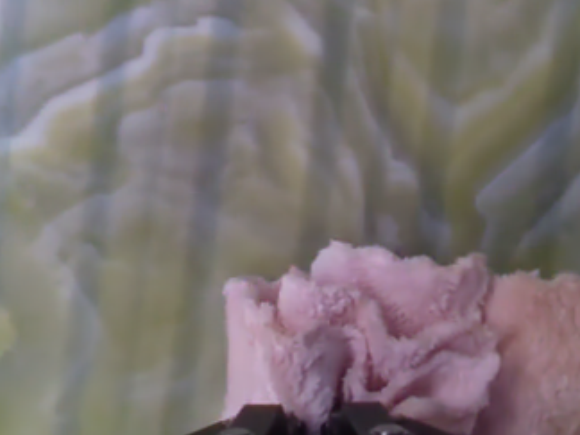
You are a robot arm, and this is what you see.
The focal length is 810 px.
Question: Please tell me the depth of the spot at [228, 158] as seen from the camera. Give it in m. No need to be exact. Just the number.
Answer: 0.29

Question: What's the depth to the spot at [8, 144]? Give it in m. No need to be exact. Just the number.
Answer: 0.30

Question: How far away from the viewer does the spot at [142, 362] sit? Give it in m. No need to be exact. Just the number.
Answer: 0.29

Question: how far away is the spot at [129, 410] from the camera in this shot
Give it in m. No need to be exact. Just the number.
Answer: 0.30

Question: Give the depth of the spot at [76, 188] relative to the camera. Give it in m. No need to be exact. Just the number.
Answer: 0.30

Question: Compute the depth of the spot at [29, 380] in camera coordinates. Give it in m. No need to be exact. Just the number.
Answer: 0.30

